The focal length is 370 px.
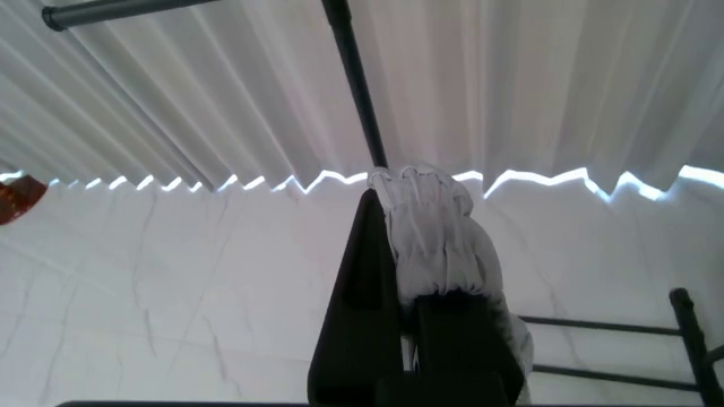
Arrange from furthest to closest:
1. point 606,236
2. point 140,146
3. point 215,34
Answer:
point 140,146 → point 606,236 → point 215,34

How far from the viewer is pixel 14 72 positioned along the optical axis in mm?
1394

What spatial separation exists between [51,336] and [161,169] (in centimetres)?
83.2

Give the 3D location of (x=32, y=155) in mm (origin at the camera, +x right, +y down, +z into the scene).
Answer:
(-1735, -267, 1889)

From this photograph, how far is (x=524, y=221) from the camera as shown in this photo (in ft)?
4.441

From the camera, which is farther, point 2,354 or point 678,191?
point 2,354

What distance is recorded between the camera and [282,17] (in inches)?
41.77

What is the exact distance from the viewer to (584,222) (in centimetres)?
129.7

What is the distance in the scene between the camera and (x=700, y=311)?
1.065 metres

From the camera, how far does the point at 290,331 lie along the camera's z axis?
1.330 metres

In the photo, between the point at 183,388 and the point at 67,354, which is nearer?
the point at 183,388

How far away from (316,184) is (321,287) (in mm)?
490

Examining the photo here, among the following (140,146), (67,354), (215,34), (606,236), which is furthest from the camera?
(140,146)

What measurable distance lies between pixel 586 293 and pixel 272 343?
3.526 feet

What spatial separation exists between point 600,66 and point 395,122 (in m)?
0.643

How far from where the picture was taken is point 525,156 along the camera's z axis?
53.83 inches

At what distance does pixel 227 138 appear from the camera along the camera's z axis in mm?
1528

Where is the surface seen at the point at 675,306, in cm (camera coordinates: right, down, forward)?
(90.8, 29.3, 106.7)

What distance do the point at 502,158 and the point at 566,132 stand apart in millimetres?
228

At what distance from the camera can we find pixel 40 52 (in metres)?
1.303

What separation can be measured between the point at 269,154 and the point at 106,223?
974mm

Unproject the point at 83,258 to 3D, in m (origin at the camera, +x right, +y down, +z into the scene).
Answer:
(-1.328, 0.247, 1.712)
